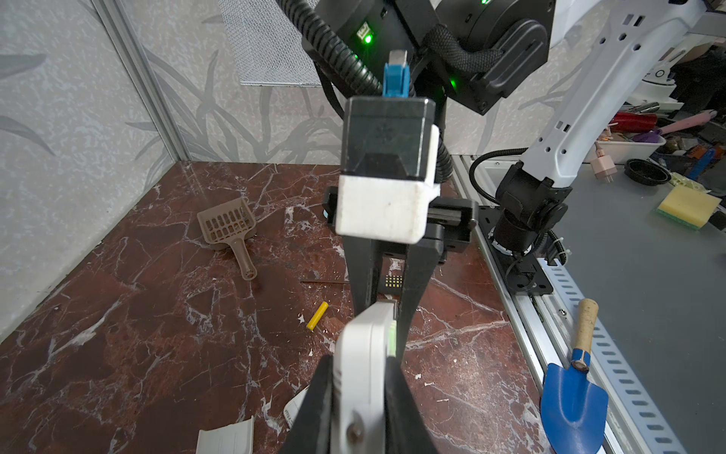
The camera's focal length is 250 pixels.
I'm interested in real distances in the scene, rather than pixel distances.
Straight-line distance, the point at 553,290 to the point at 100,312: 69.4 cm.
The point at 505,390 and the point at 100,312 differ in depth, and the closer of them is the point at 505,390.
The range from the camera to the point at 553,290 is 40.9 cm.
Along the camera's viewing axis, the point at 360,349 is 7.3 cm out.
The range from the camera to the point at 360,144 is 8.9 cm.
